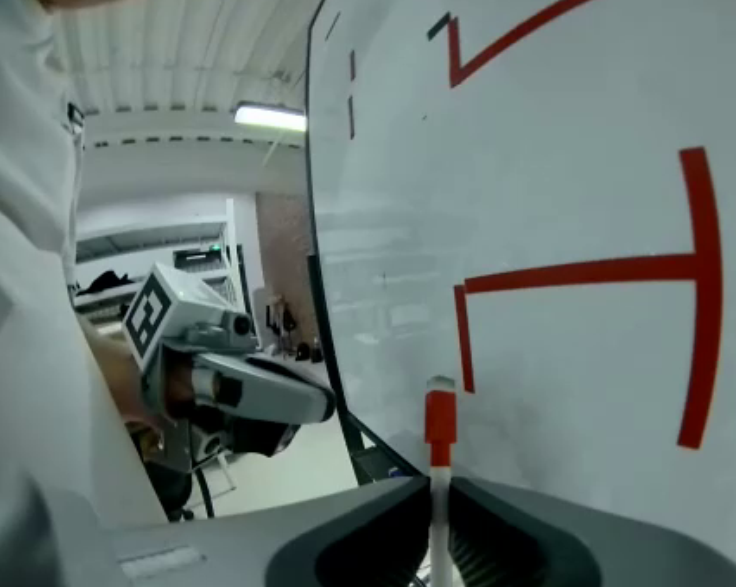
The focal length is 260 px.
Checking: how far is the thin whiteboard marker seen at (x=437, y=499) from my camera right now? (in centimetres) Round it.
approx. 9 cm

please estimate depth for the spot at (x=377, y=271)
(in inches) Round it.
approx. 11 in

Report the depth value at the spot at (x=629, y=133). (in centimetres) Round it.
approx. 7 cm

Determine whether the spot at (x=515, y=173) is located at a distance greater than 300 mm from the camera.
no

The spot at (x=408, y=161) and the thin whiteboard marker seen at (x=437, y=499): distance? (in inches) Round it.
approx. 9 in

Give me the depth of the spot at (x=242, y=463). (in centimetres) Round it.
approx. 160 cm

